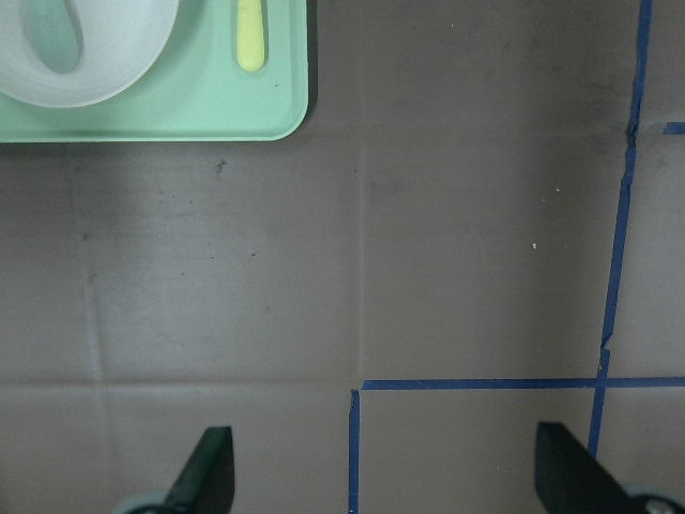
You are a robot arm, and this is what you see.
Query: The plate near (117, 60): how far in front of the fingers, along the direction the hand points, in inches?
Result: Looks like 10.3 in.
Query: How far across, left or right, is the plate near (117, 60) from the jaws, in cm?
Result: Just about 19.9 cm left.
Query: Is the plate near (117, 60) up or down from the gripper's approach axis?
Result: The gripper should go up.
